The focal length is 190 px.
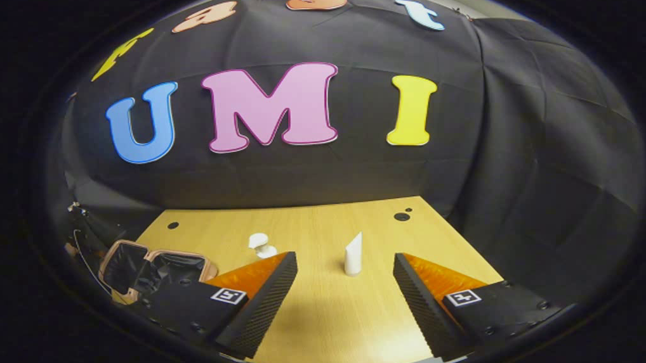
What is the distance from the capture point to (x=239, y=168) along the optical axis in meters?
0.580

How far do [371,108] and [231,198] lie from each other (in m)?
0.586

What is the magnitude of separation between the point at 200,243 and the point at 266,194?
1.069 feet

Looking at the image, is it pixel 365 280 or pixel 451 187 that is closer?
pixel 365 280

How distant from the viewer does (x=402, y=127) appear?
1.834 feet

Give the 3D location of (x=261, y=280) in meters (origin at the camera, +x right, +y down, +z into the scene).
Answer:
(-0.039, 0.067, 0.097)

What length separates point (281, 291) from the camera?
103 mm

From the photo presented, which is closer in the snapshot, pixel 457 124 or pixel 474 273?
pixel 474 273

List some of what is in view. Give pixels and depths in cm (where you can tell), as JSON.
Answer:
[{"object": "small white pump-top bottle", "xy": [262, 246], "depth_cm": 34.7}, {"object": "suitcase", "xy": [152, 270]}]

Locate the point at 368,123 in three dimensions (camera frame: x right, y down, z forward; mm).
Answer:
(132, -200, 546)

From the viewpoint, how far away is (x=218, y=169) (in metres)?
0.569

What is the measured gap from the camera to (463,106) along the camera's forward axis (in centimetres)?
52.0

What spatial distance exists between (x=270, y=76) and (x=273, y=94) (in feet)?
0.208

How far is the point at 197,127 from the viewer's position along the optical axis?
1.548 ft

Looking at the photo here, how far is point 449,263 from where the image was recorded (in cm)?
37.6

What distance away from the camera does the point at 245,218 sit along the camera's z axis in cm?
65.5

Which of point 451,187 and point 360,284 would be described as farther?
point 451,187

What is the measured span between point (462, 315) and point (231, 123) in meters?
0.612
